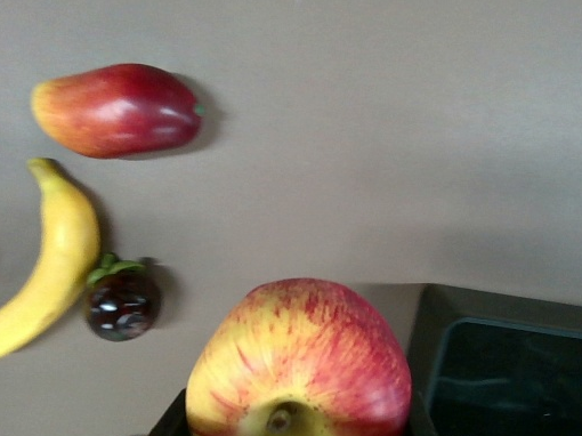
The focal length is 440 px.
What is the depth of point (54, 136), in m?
0.32
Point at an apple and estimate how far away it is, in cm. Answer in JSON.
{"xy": [299, 381], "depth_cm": 11.9}
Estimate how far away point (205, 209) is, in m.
0.38
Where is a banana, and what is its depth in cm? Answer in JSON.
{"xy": [51, 290], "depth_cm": 35.6}
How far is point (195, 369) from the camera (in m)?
0.13
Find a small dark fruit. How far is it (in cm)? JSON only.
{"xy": [122, 303], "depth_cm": 34.7}
